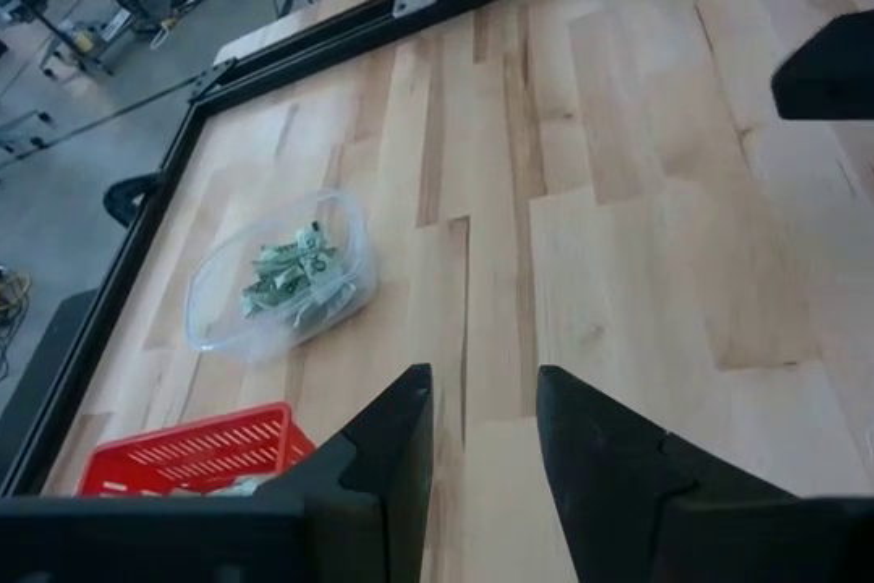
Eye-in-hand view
Where does the red basket at [248, 442] sit laterally compared with the fingertips, in centimeters? Roughly is fine. Write numbers in words. Left by twelve centimetres
how far up or down should you move the gripper, in its own frame, to line up on the red basket at [248, 442], in centimeters? Roughly is fine. Write numbers in words. Down by thirteen centimetres
Tell me whether the jaws would still fall short of the red basket at [248, 442] once pushed 10 centimetres along their axis. Return a boolean. True
